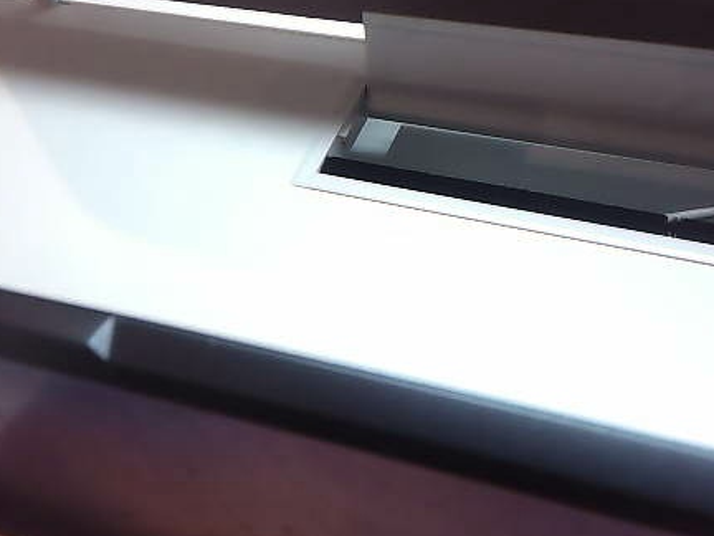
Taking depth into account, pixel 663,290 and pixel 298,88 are 294 mm apart.
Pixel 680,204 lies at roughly 433 mm from the camera.
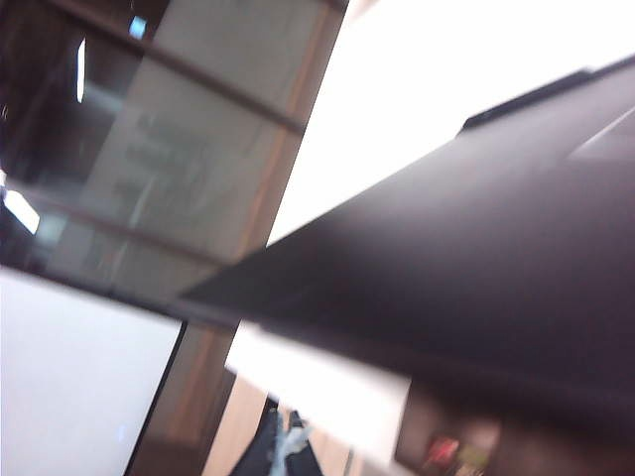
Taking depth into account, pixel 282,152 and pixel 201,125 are 472 mm apart.
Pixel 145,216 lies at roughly 2416 mm from the camera.
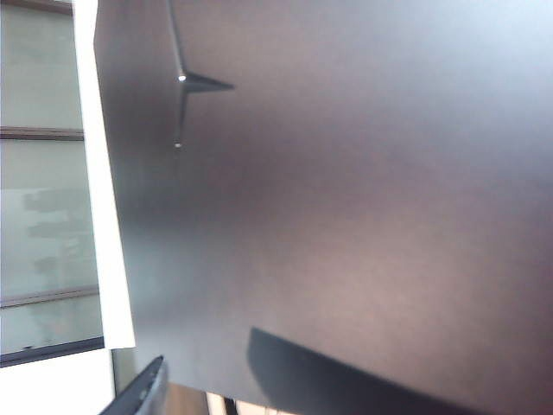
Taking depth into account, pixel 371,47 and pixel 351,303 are 41 mm apart.
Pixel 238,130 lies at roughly 100 mm from the camera.
